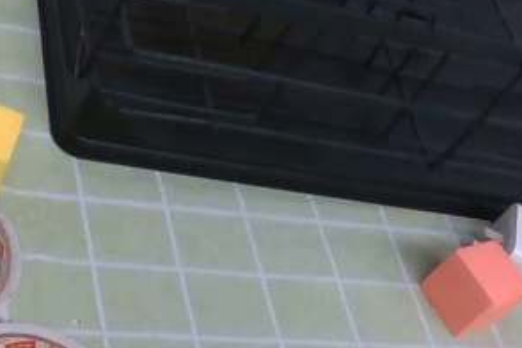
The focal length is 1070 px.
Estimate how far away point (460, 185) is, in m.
0.644
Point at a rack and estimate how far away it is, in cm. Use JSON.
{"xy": [407, 66], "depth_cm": 72.7}
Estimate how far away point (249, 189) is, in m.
0.608
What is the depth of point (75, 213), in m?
0.547
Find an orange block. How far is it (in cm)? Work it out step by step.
Location: (478, 284)
Opposite edges: (438, 314), (512, 261)
Size in the image = √((512 - 438)² + (314 - 261)²) = 91 px
Real size ≈ 4.9 cm
Depth = focal length · real size / size in the image = 1070 · 4.9 / 91 = 57.6 cm
